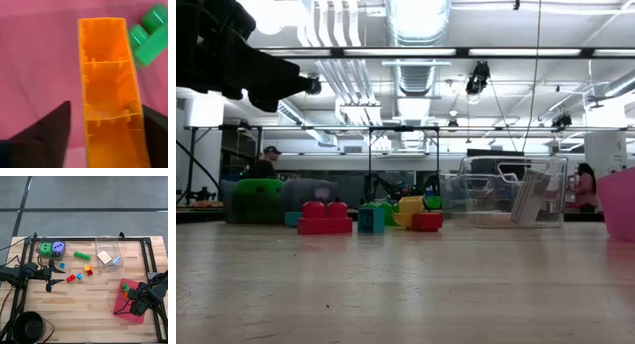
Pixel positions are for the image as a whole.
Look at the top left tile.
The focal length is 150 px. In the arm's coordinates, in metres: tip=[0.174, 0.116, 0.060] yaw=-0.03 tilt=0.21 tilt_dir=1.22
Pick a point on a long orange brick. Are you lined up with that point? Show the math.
Long orange brick: pixel (107, 84)
Where the gripper would land: (102, 108)
Error right in the image ≈ 0.004 m
Error up in the image ≈ 0.017 m
Image right, in the arm's axes = (cos(yaw), sin(yaw)) = (cos(-0.03), sin(-0.03)) = (1.000, -0.030)
Image up, in the arm's axes = (-sin(yaw), cos(yaw)) = (0.030, 1.000)
Move = error right · image right + error up · image up = 0.004 · (1.000, -0.030) + 0.017 · (0.030, 1.000) = (0.005, 0.017) m
Goal = tip + move = (0.174, 0.116) + (0.005, 0.017) = (0.179, 0.133) m
Length of the move = √(0.005² + 0.017²) = 0.018 m
Lined up (within 0.02 m)? 0.018 < 0.02, so yes
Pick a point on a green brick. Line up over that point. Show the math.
Green brick: pixel (159, 34)
Where the gripper would land: (102, 108)
Error right in the image ≈ 0.064 m
Error up in the image ≈ 0.059 m
Image right, in the arm's axes = (cos(yaw), sin(yaw)) = (cos(-0.03), sin(-0.03)) = (1.000, -0.030)
Image up, in the arm's axes = (-sin(yaw), cos(yaw)) = (0.030, 1.000)
Move = error right · image right + error up · image up = 0.064 · (1.000, -0.030) + 0.059 · (0.030, 1.000) = (0.066, 0.057) m
Goal = tip + move = (0.174, 0.116) + (0.066, 0.057) = (0.240, 0.173) m
Length of the move = √(0.066² + 0.057²) = 0.087 m
Lined up to begin with (within 0.02 m)? 0.087 ≥ 0.02, so no
